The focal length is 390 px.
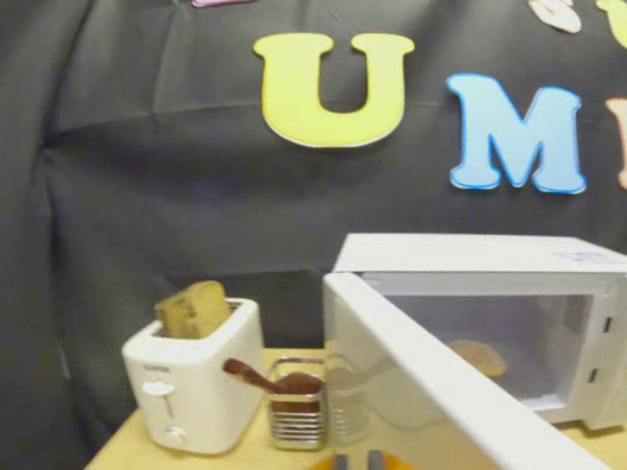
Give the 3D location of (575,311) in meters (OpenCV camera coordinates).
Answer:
(0.350, 0.105, 0.411)

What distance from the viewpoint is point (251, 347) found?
1.706 ft

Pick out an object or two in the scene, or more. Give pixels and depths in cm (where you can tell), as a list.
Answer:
- white microwave (544, 264): 39.6 cm
- wire rack (295, 418)
- flat round bread (479, 359)
- white toaster (188, 388): 38.6 cm

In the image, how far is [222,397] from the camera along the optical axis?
41.2cm

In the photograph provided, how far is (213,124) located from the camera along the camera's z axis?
2.482 feet

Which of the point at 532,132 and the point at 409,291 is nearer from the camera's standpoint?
the point at 409,291

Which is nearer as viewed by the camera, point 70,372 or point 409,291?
point 409,291

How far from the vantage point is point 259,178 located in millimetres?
767

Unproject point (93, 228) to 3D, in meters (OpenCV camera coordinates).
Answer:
(-0.482, -0.034, 0.733)

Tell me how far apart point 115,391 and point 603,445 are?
0.990 metres

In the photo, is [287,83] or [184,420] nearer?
[184,420]

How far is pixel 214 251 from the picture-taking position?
2.500 feet

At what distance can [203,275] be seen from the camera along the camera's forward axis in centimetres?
76.2

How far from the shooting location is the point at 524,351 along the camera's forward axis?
0.519 metres

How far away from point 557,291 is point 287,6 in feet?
2.963

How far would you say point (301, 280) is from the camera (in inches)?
30.57

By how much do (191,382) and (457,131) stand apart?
76.8 centimetres

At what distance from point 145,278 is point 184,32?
0.662 meters
